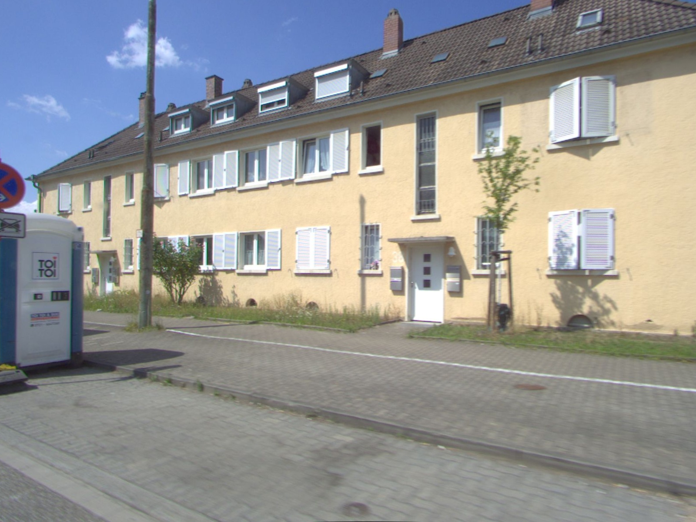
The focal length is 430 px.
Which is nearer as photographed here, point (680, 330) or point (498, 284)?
point (680, 330)

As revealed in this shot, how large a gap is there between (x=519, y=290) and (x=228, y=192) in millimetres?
10862

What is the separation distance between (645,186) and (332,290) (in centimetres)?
862

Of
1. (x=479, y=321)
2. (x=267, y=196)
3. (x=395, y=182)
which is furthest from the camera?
(x=267, y=196)

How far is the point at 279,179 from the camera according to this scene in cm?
1474

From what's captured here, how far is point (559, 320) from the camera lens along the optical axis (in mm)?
9927

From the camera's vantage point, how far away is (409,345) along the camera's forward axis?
815 centimetres

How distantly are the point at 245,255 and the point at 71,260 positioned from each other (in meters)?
9.03

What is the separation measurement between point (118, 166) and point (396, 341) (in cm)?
1730

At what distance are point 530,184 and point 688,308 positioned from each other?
4170 mm

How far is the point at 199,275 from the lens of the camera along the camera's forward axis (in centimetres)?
1688

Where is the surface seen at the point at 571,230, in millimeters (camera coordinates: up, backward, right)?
(682, -9671, 5162)

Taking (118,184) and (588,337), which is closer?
(588,337)

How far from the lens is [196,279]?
16.9m

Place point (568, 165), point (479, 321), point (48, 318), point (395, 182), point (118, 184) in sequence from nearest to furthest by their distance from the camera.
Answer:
point (48, 318) → point (568, 165) → point (479, 321) → point (395, 182) → point (118, 184)

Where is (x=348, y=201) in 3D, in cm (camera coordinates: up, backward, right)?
(177, -1327, 1)

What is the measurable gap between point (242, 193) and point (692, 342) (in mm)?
13615

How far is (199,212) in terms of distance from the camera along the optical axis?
17.0 m

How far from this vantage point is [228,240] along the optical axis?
15966 millimetres

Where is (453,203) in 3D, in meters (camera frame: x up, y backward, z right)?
(1.49, -11.42, 2.86)

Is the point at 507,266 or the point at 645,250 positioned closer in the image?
the point at 645,250

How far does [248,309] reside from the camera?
1385 centimetres

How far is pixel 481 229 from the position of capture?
11.1 meters
